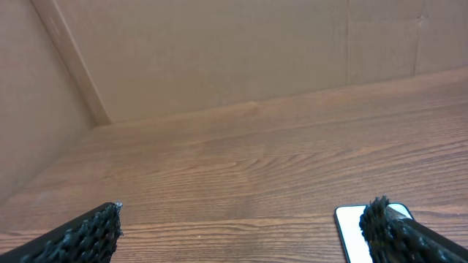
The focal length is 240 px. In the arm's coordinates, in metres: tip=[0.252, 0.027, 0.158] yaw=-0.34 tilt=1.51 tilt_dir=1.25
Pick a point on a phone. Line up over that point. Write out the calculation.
Phone: at (348, 212)
Going straight down, the gripper lands: below the picture
Gap right in the picture ≈ 0.101 m
Gap up in the picture ≈ 0.128 m
Picture right, in the arm's axes = (cos(yaw), sin(yaw)) = (cos(-0.34), sin(-0.34)) = (0.943, -0.333)
Picture up, in the arm's axes = (-sin(yaw), cos(yaw)) = (0.333, 0.943)
Move = gap right × picture right + gap up × picture up = 0.101 × (0.943, -0.333) + 0.128 × (0.333, 0.943) = (0.138, 0.087) m
Target = tip + move = (0.252, 0.027) + (0.138, 0.087) = (0.390, 0.114) m
Distance to move = √(0.138² + 0.087²) = 0.163 m
Lined up to begin with (within 0.02 m)? 0.163 ≥ 0.02, so no
